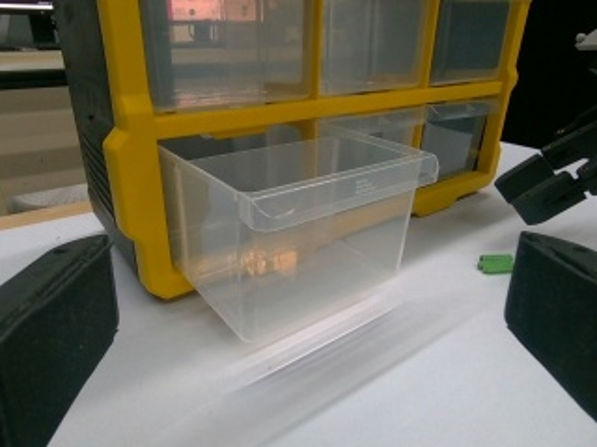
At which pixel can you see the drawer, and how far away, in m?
(295, 239), 0.191 m

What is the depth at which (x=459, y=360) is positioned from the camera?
0.224 metres

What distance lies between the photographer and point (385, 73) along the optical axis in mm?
322

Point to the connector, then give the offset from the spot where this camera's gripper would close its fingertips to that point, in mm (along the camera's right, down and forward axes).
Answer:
(495, 263), offset (146, 24, 203)

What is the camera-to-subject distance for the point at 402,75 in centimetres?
33.5

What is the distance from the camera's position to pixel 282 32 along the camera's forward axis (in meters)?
0.253

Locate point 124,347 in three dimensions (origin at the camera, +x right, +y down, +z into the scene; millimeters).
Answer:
(-98, 70, 218)

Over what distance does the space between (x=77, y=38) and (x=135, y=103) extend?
8.5 cm

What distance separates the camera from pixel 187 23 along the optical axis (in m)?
0.215

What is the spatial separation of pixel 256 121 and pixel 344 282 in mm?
113

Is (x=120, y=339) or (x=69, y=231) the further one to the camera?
(x=69, y=231)

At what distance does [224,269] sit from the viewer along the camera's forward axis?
0.632 ft

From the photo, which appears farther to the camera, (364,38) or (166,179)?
(364,38)

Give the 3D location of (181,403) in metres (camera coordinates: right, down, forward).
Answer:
(-0.055, 0.085, 0.186)

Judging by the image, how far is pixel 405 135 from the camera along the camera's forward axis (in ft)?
1.176

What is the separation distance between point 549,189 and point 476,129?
15.9cm

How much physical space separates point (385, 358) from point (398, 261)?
0.194 feet

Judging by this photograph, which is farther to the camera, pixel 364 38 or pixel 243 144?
pixel 364 38

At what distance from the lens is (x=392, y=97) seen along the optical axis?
1.067ft
